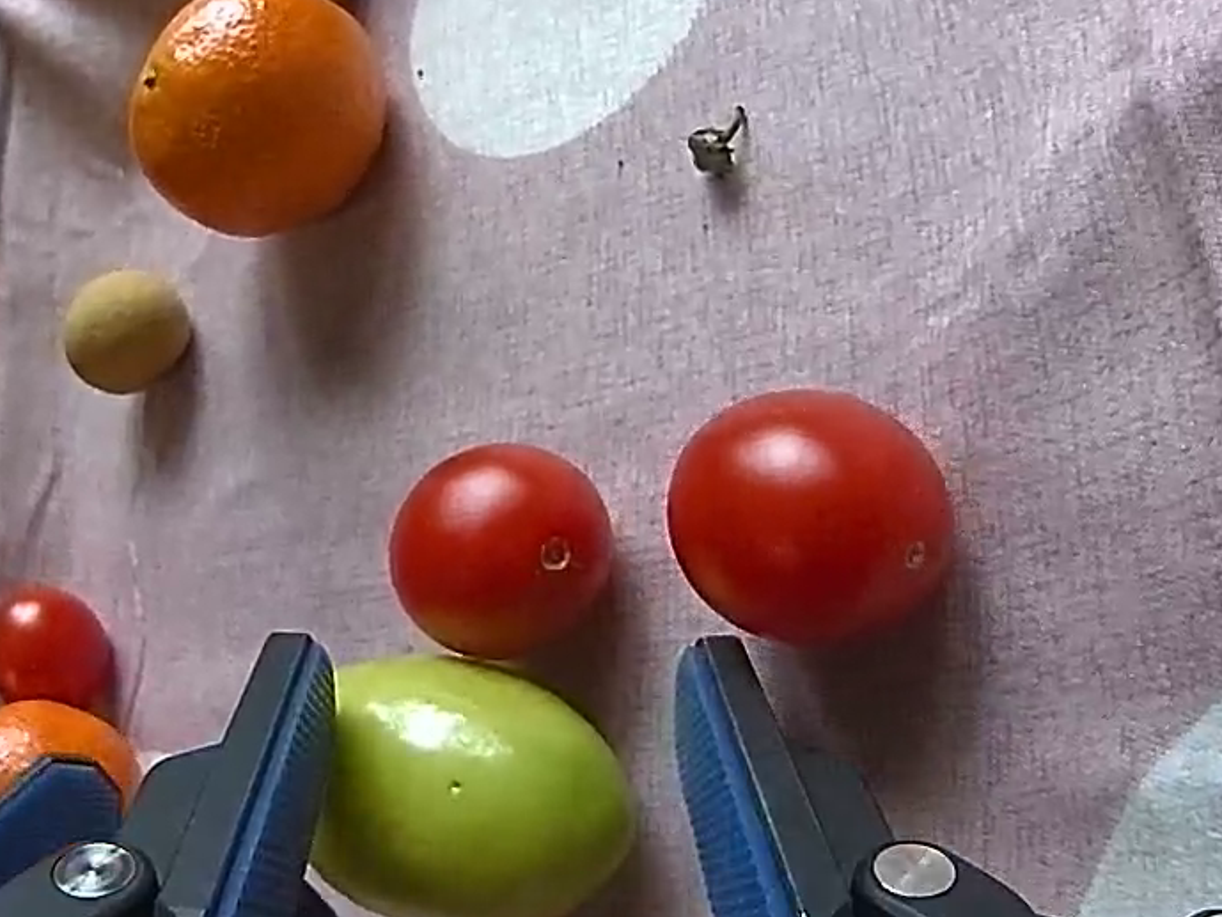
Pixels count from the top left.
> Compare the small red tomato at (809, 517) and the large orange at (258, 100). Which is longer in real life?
the large orange
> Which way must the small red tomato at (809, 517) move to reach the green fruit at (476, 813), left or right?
left
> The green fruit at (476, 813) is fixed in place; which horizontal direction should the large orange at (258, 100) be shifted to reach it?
right
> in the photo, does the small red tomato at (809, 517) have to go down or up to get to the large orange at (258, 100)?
up
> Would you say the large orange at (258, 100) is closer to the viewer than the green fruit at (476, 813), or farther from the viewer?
farther
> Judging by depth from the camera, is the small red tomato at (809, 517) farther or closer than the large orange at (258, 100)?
closer
